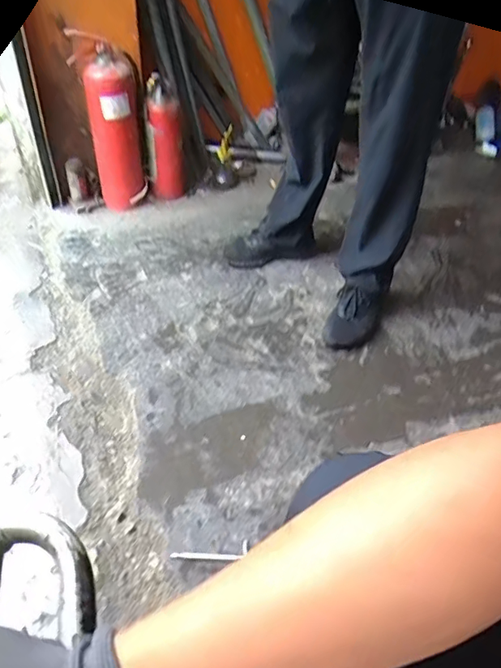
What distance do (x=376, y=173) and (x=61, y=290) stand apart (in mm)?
826

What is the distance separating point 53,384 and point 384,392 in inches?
28.13

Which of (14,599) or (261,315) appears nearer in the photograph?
(14,599)

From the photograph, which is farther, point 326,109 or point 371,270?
point 371,270

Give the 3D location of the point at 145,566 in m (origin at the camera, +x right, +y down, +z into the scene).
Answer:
(-0.174, 0.385, 0.843)

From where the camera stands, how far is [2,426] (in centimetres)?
103.2

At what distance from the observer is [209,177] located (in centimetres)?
170.2

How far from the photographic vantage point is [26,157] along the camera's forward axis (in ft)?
4.99

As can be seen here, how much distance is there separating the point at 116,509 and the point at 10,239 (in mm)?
954

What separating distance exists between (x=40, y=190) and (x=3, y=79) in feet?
1.04

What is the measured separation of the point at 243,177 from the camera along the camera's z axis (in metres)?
1.80

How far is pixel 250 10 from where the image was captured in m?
1.69

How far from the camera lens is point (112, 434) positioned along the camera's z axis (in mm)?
1025

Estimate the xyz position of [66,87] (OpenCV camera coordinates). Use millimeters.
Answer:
(-536, -719, 1487)

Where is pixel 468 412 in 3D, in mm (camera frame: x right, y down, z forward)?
(454, 163, 1063)

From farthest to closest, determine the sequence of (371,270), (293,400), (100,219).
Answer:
(100,219) → (371,270) → (293,400)

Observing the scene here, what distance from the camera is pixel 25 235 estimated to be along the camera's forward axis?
59.22 inches

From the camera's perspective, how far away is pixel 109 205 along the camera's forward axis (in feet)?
5.15

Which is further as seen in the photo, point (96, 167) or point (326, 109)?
point (96, 167)

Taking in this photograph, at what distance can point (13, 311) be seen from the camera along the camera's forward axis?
1.28 meters

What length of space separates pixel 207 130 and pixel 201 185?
296 millimetres

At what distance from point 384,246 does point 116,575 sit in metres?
0.85

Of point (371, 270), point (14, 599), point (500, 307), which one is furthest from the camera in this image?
point (500, 307)
